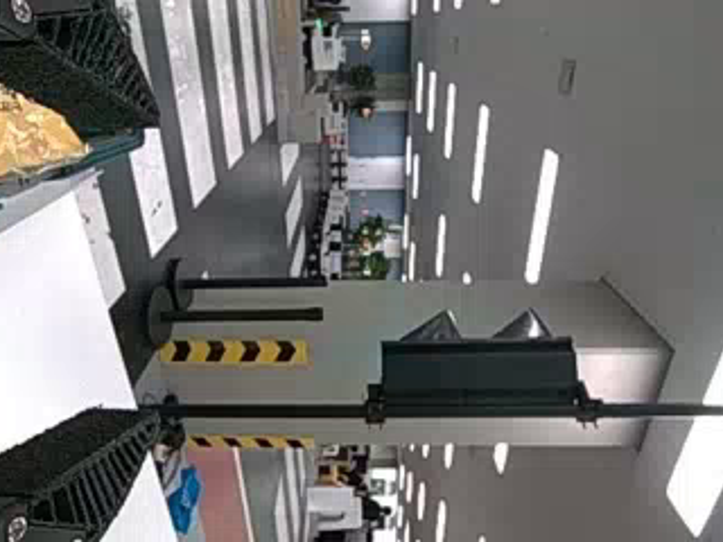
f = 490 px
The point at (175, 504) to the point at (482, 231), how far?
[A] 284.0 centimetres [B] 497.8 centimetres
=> B
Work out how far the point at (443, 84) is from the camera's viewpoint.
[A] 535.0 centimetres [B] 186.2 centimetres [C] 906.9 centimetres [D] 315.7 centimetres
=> C
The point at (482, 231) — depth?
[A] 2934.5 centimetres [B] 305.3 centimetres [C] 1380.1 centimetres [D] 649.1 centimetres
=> D
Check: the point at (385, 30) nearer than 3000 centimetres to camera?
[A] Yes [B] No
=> A
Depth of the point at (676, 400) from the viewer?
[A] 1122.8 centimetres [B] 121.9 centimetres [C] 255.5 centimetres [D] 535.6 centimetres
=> C
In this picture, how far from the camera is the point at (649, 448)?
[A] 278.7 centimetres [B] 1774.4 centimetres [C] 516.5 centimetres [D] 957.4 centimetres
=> A
